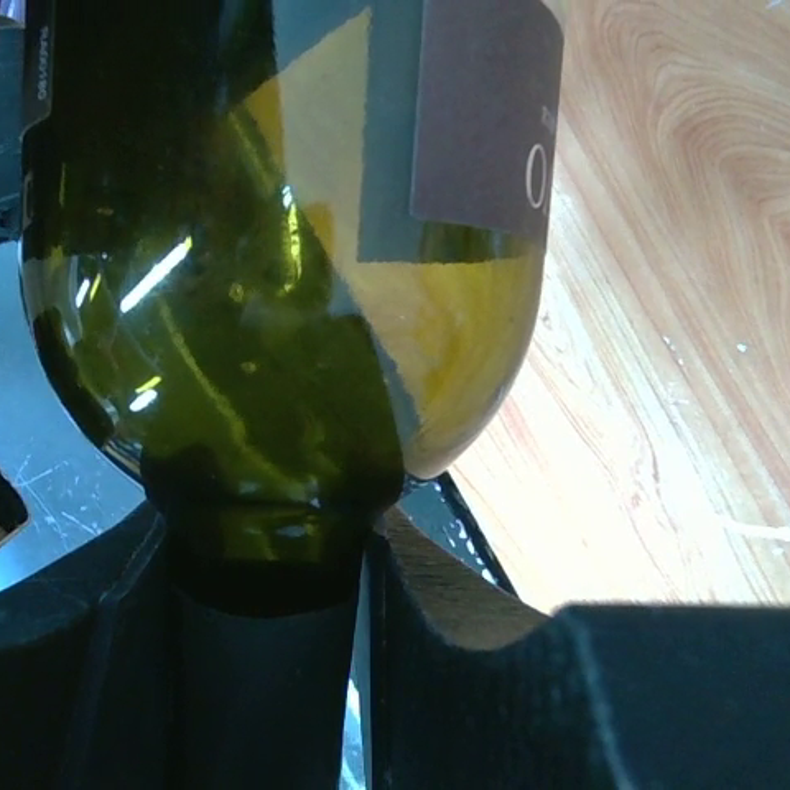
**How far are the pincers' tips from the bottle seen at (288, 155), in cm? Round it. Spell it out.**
Eight centimetres

